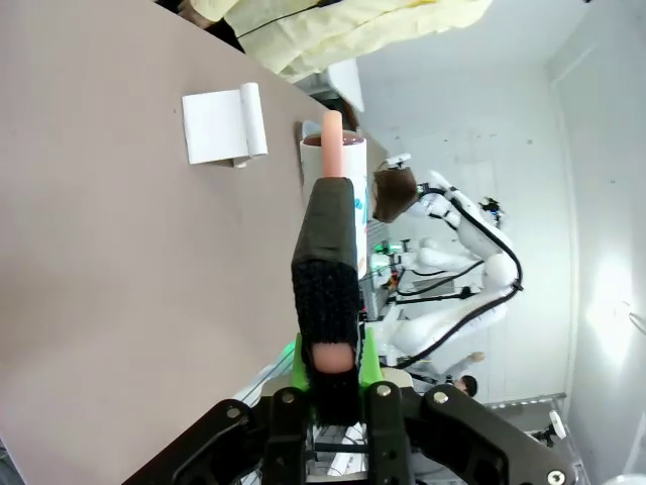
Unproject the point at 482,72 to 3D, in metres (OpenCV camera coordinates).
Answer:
(1.746, -2.156, 3.528)

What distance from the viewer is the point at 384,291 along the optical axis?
8.534 ft

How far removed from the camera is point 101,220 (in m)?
0.328

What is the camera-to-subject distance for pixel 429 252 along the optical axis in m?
2.278

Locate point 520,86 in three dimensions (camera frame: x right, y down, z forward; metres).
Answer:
(2.130, -1.956, 3.375)

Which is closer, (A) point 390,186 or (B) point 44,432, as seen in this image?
(B) point 44,432

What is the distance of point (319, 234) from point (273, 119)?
71.9cm

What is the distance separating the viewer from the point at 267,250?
68.2cm

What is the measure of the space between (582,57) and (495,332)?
10.290ft

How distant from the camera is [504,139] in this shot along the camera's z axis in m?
3.613

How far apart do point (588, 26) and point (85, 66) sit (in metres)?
3.192

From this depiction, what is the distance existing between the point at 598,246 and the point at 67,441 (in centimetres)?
367.5

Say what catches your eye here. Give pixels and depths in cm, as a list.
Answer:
- white stand [224,124]: 48.5 cm
- table [122,252]: 35.4 cm

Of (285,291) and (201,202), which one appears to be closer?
(201,202)

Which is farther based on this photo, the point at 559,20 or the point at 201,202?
the point at 559,20

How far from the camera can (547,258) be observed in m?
3.601

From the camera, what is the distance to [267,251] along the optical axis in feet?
2.236

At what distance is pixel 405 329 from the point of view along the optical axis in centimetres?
110.2
